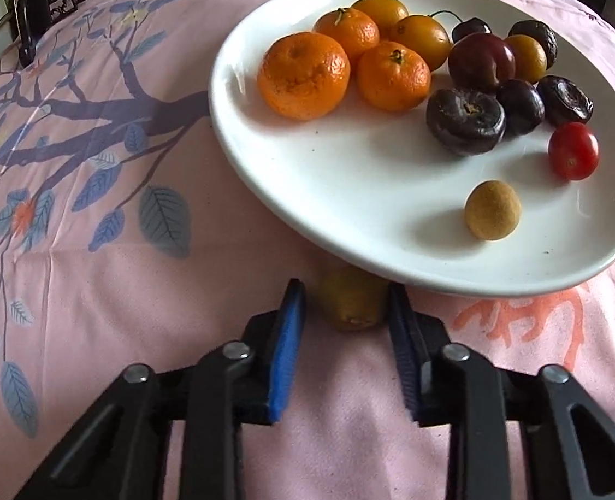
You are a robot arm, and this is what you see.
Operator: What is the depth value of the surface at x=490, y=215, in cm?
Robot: 11.3
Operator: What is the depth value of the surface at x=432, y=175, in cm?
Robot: 14.4
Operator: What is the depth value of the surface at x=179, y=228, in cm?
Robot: 14.5
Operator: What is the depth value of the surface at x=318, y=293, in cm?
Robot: 12.7
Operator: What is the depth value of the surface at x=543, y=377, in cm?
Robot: 6.5
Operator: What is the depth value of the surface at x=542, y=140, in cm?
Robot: 14.9
